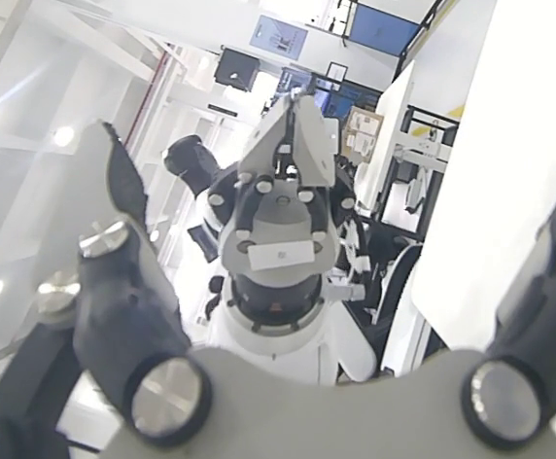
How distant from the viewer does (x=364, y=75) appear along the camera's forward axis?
538.3 cm

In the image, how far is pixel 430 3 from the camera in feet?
13.132

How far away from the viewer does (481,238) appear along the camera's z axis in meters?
0.469

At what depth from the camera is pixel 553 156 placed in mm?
348

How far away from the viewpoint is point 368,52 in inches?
210.36

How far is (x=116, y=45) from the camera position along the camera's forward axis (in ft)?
21.568

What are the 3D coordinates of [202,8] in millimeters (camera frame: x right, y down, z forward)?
(-1009, -3008, 5628)

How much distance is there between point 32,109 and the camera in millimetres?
5974

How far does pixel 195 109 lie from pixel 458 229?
7.468m

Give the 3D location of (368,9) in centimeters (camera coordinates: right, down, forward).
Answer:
(107.7, -253.5, 453.7)

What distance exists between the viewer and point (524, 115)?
41.5 cm

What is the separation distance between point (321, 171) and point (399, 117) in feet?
5.296

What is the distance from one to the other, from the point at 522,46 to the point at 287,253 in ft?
1.324

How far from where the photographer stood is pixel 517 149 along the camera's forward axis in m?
0.419

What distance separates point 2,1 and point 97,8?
1.242 m

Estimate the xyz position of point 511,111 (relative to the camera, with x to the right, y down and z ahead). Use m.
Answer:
(0.270, -0.131, 0.449)
